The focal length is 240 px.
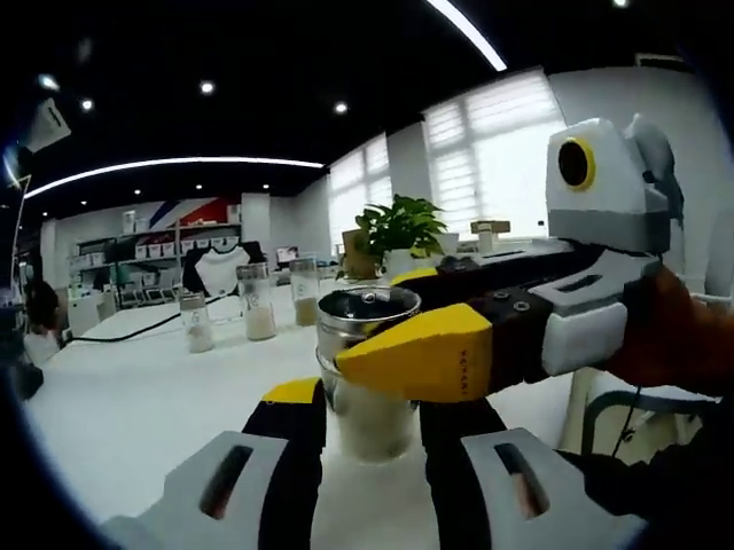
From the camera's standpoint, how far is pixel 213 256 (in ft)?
3.496

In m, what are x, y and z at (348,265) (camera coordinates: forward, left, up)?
(1.199, 0.132, 0.037)

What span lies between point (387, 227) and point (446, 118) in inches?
89.61

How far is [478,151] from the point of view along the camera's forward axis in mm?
2149

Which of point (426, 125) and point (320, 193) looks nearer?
point (426, 125)

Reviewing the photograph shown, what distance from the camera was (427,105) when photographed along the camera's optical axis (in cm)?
247.7

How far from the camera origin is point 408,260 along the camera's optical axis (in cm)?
94.3

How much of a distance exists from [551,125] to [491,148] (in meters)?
0.723

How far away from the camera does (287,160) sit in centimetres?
352.1

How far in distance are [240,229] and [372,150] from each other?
316.2 centimetres

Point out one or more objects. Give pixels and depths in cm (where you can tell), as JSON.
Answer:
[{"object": "black cable", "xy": [138, 331]}, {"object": "seasoning bottle", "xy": [369, 427], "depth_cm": 8.8}, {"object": "white table", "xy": [126, 395]}, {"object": "potted plant", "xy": [401, 227], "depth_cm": 94.6}]

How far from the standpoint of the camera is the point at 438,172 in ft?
8.428

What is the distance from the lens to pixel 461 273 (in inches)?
4.48

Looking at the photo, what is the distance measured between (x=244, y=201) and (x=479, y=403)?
5.618 m

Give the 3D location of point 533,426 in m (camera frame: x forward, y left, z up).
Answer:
(0.109, -0.105, -0.102)

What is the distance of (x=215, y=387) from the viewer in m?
0.190

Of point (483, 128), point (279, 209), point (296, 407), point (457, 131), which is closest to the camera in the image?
point (296, 407)

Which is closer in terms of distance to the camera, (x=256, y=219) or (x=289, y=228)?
(x=256, y=219)
